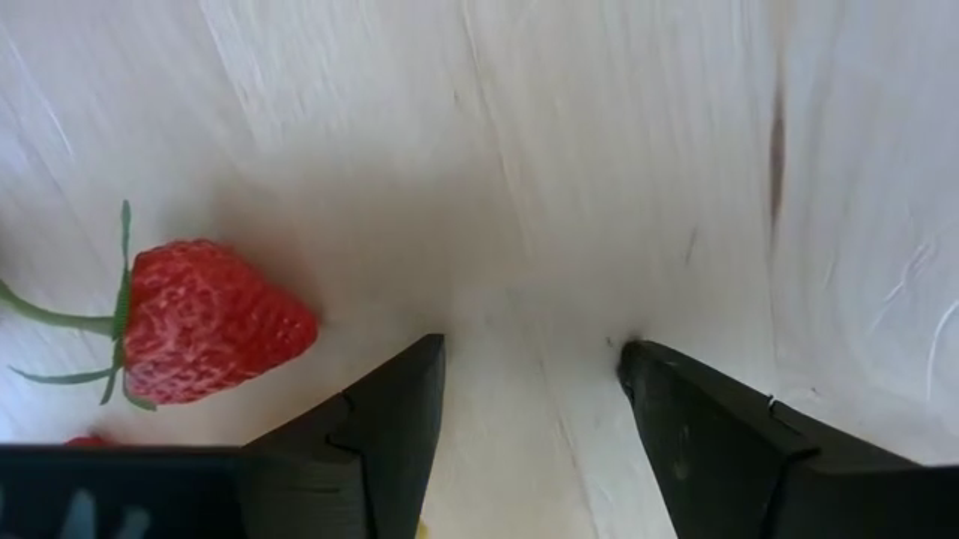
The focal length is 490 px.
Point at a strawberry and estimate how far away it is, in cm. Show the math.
Pixel: (204, 327)
Endpoints: (123, 389), (188, 241)
Span in the image = sqrt((188 - 123)**2 + (389 - 241)**2) = 162 px
Real span ~ 2.8 cm
Depth = focal length * real span / span in the image = 490 * 2.8 / 162 = 8.5 cm
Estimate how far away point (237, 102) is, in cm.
9.3
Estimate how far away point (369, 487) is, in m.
0.069
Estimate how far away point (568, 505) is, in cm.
12.3
